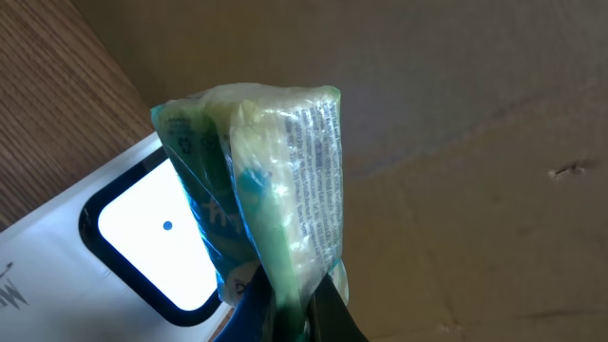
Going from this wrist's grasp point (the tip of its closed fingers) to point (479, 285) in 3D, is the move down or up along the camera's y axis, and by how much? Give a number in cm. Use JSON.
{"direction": "down", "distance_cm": 4.6}

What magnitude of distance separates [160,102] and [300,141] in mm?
215

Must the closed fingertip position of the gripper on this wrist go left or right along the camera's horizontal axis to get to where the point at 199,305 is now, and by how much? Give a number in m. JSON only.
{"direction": "left", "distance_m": 0.044}

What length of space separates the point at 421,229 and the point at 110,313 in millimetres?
183

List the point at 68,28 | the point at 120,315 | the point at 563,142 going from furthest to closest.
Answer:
1. the point at 68,28
2. the point at 563,142
3. the point at 120,315

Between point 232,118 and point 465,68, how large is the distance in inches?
5.77

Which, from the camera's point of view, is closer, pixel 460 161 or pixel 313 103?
pixel 313 103

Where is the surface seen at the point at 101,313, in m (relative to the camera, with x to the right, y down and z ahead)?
(-0.075, 0.054, 0.115)

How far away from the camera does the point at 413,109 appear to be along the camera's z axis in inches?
7.13

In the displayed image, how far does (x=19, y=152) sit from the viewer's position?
16.7 cm

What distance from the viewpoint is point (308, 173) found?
0.247ft

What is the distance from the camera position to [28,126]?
6.88 inches

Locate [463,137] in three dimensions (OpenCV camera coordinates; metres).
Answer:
(0.093, -0.019, 0.177)

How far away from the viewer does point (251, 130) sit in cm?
6.4

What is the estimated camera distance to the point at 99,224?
0.12 meters

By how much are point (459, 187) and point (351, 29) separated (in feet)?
0.38

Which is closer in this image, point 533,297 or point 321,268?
point 321,268

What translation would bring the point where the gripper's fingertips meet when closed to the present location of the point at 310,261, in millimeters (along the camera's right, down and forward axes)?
(2, -11, -16)

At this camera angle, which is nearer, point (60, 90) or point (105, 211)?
point (105, 211)

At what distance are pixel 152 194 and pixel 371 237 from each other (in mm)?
157

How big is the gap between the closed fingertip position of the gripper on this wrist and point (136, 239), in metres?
0.07

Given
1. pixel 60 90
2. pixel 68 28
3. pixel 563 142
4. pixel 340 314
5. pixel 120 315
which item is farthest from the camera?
pixel 68 28

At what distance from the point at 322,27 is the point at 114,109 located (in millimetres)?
156

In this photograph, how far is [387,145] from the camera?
19.6cm

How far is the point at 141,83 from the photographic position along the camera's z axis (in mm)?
242

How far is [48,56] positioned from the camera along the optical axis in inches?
7.85

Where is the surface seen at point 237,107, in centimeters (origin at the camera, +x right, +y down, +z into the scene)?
(-1.4, -1.3, 6.6)
